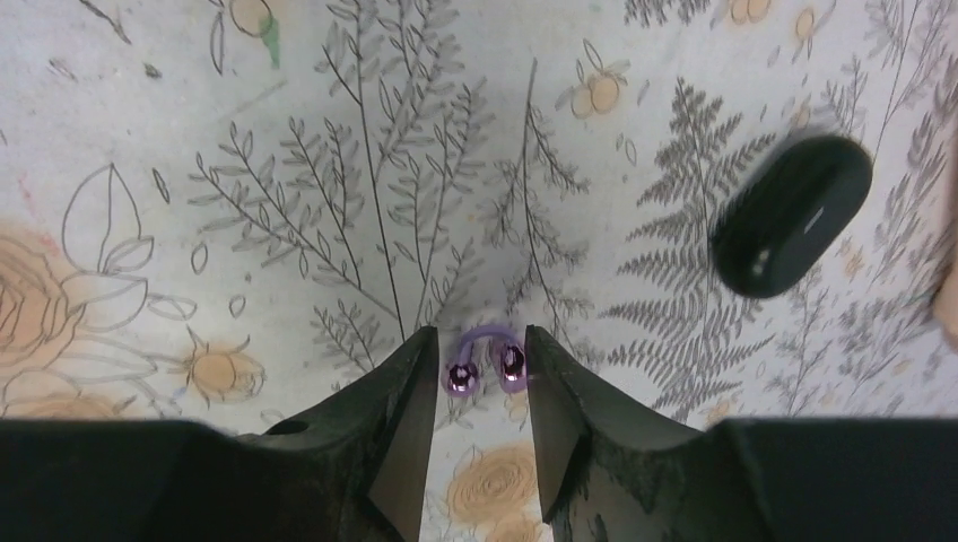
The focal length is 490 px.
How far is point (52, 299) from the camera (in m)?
0.110
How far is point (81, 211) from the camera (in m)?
0.105
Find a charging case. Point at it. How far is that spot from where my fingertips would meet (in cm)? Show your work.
Where the fingertips would meet: pixel (480, 336), depth ≈ 14.9 cm
Charging case: pixel (786, 219), depth ≈ 16.9 cm
Ahead = object depth − fingertip depth = 16.9 − 14.9 = 2.0 cm
Right of the fingertips ≈ 10.7 cm
Down from the fingertips ≈ -3.8 cm
Straight-line distance = √(ahead² + right² + down²) = √(2.0² + 10.7² + (-3.8)²) = 11.5 cm
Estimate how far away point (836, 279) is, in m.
0.235
